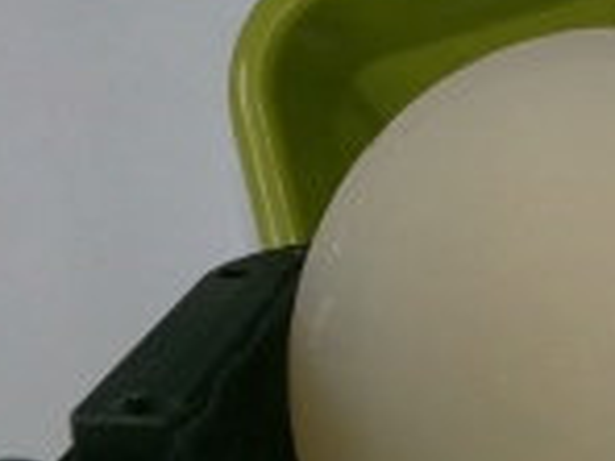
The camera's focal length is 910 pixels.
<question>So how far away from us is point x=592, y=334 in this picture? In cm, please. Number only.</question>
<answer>6.3</answer>
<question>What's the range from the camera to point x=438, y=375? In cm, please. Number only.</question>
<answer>6.8</answer>
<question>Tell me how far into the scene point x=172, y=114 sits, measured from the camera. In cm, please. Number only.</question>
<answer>17.4</answer>
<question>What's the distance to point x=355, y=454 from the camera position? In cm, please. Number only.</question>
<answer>7.2</answer>
